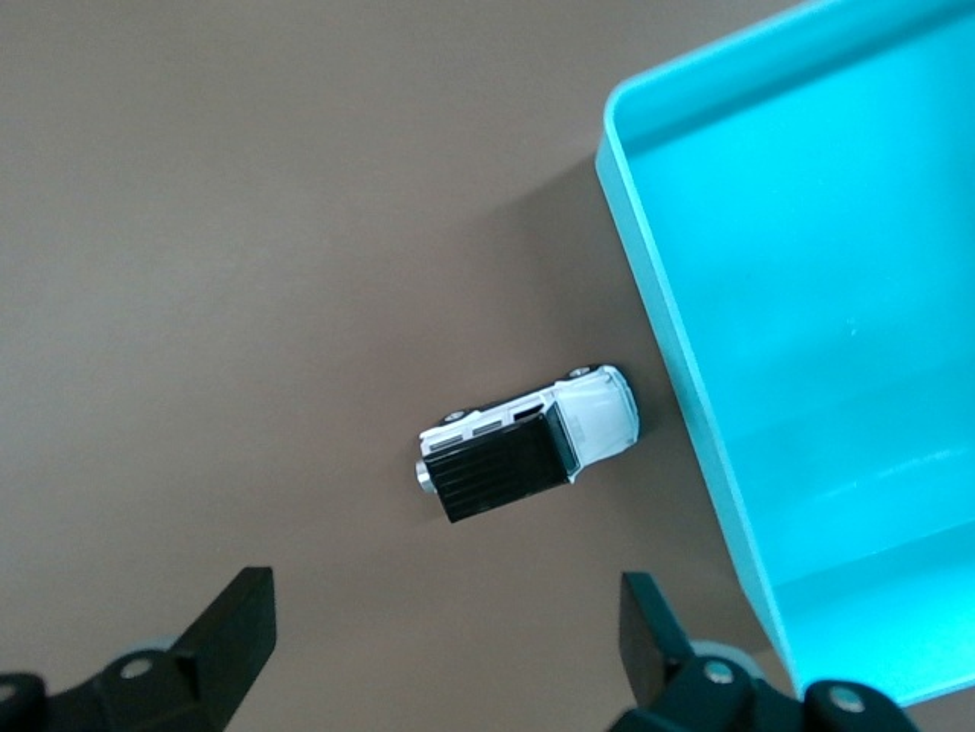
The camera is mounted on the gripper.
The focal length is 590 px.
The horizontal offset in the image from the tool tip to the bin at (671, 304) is 8.9 centimeters to the right.
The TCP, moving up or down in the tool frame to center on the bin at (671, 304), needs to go 7.6 centimeters up.
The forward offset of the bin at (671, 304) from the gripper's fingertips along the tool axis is 9.8 centimeters.
